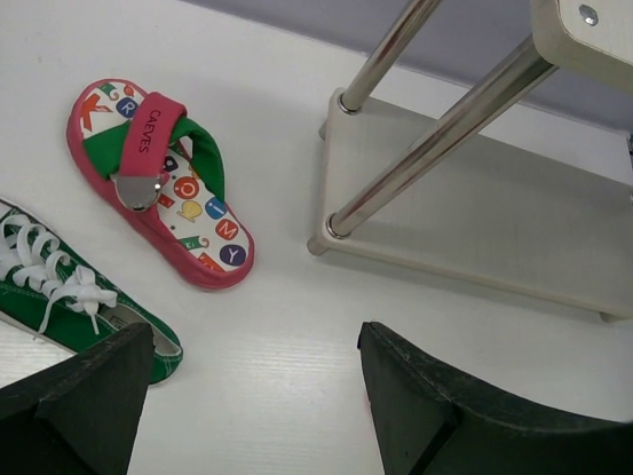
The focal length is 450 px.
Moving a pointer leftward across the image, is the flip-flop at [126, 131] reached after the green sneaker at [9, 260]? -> no
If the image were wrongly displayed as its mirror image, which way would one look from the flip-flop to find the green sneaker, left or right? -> right
